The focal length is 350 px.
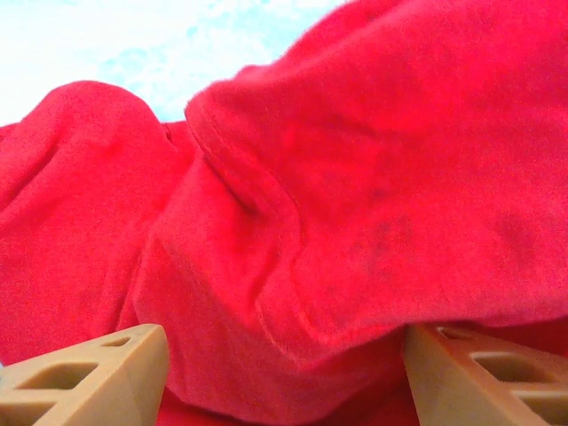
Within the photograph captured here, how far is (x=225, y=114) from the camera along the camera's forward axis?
9.1 centimetres

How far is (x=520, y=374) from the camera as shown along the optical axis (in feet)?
0.23

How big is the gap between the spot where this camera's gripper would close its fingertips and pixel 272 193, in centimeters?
3.9

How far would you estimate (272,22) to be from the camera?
0.40m

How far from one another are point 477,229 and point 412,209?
0.045ft

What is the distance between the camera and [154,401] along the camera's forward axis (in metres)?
0.09

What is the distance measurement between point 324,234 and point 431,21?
52 millimetres

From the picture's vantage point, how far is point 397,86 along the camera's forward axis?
7.2cm

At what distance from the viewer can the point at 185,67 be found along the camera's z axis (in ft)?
1.12

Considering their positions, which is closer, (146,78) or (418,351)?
(418,351)

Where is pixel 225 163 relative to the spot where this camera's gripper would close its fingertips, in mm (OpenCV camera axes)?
(-16, -47, 2)

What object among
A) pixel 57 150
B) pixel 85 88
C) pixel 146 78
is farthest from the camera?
pixel 146 78

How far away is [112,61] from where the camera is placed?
1.078 ft

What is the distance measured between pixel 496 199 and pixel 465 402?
40 millimetres

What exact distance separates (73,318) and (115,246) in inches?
1.82

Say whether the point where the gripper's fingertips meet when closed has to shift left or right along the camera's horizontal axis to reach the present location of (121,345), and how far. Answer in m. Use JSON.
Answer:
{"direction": "left", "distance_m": 0.037}

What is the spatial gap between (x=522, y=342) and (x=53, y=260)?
0.764ft

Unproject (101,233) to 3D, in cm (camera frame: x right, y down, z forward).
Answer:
(-11.4, 1.5, 22.0)

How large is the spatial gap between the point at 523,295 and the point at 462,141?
0.107 ft

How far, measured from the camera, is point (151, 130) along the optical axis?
0.26 meters

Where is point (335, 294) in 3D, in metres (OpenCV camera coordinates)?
(0.013, 0.020, 0.082)

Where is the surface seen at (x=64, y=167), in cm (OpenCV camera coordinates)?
(-14.7, -3.0, 23.3)

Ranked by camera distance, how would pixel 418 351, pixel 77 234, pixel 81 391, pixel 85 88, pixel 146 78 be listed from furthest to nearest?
1. pixel 146 78
2. pixel 85 88
3. pixel 77 234
4. pixel 418 351
5. pixel 81 391

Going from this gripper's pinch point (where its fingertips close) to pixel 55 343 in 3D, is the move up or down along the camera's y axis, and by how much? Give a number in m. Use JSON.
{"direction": "down", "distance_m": 0.038}

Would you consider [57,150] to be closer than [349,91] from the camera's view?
No

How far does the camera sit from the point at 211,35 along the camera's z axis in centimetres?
37.3

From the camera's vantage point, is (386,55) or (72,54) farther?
(72,54)
